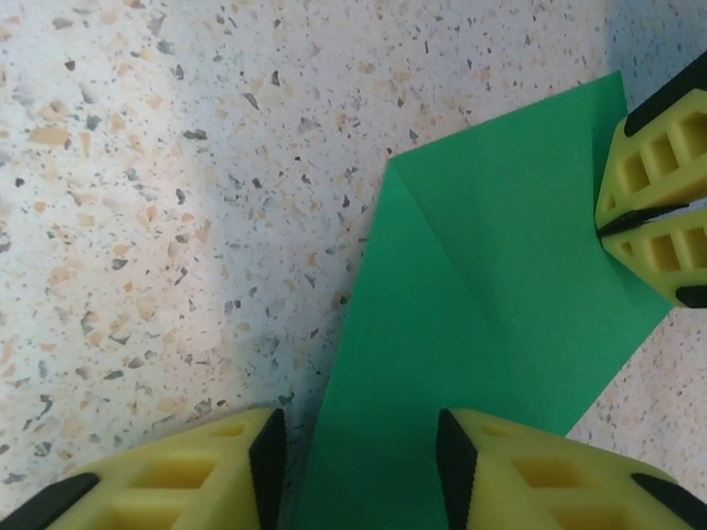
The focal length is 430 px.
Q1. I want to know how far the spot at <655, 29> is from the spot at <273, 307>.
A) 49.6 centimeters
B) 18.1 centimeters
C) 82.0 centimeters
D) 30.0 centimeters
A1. B

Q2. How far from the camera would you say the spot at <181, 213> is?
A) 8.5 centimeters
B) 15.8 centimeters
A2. A

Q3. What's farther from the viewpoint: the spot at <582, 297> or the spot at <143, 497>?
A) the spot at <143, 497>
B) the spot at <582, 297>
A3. B

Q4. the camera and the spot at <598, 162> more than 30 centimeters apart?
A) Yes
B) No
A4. B

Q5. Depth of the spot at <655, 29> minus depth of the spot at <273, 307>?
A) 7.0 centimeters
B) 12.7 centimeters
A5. A

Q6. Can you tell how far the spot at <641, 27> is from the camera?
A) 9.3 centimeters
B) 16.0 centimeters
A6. B

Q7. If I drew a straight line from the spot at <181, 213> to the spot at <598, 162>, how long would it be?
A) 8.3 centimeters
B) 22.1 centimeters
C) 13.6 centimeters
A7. C

